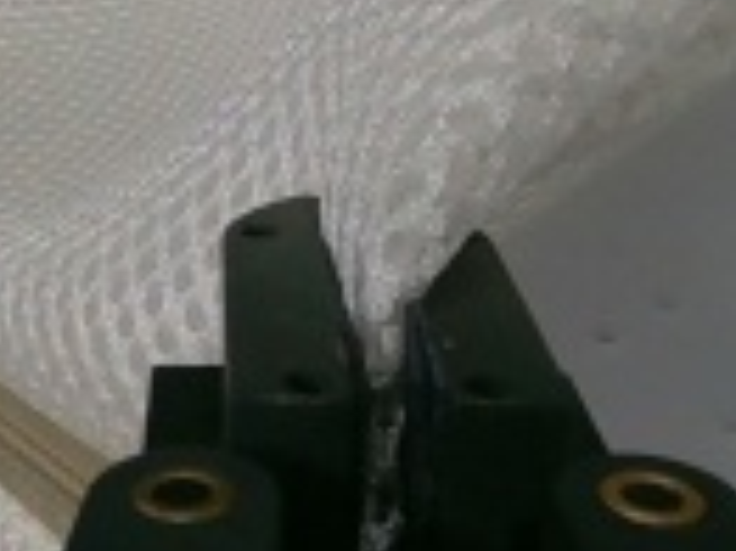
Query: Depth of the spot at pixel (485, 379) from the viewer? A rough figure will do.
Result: about 8 centimetres
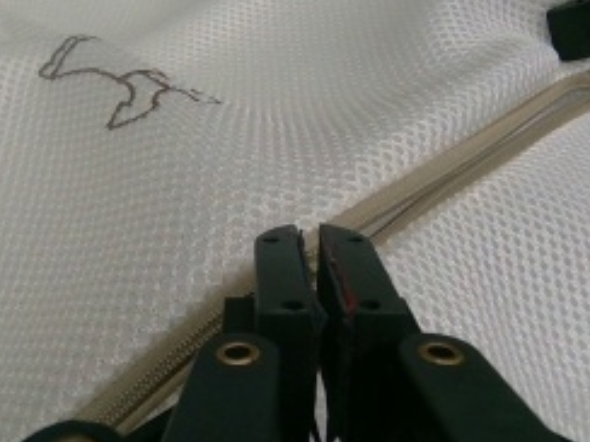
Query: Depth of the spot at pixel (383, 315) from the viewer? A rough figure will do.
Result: about 8 centimetres
